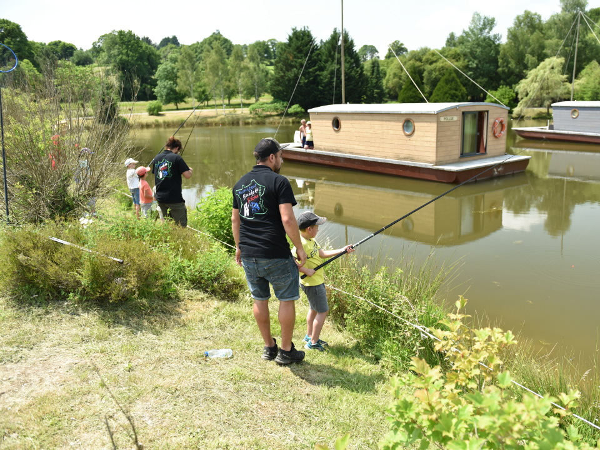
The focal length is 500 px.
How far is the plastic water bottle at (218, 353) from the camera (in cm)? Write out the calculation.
Edges: (204, 353), (232, 353)
Actual span ≈ 22.8 cm
Apparent span = 232 - 204 = 28 px
Distance from the camera = focal length · actual span / apparent span = 500 · 22.8 / 28 = 407.1 cm
